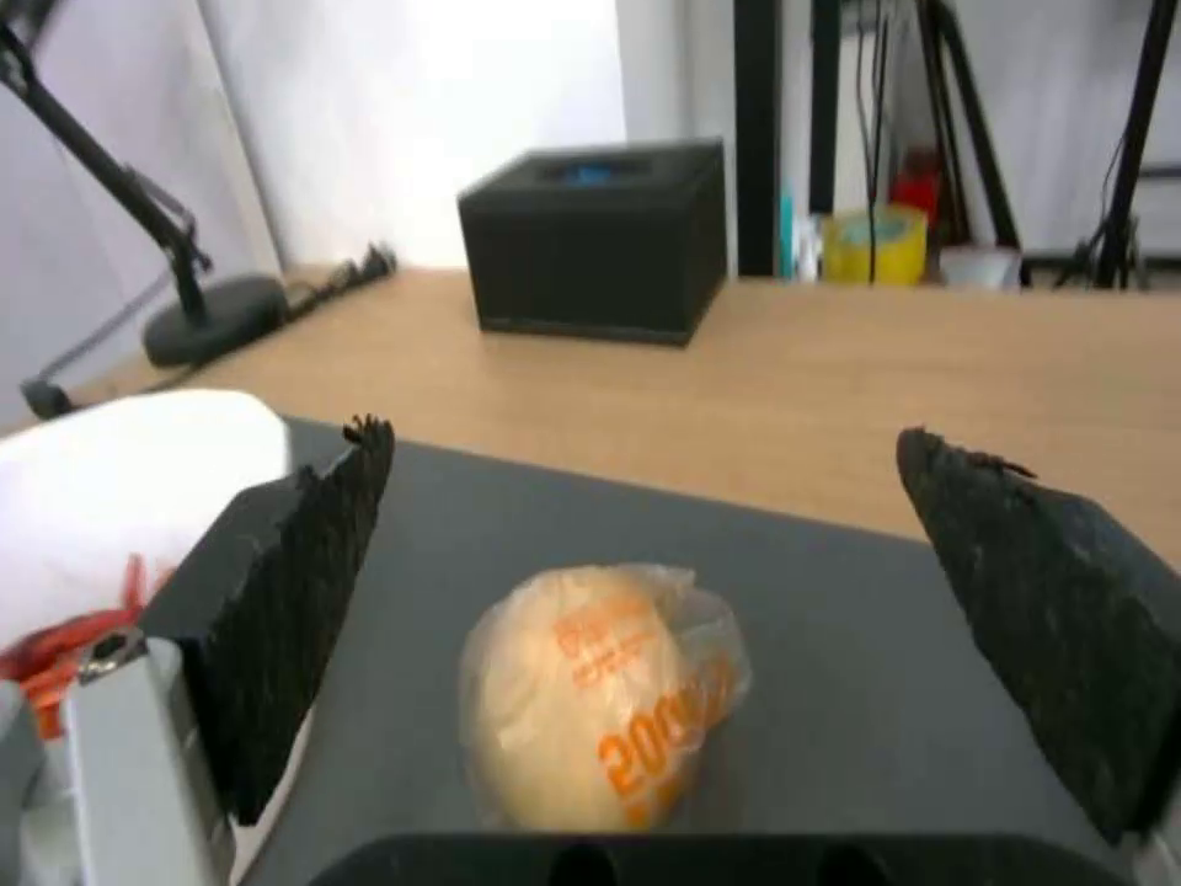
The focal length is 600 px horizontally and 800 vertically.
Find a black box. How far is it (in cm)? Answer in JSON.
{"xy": [600, 244], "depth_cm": 47.0}
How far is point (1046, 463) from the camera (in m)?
0.331
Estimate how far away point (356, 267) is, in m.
0.729
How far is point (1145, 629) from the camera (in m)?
0.072
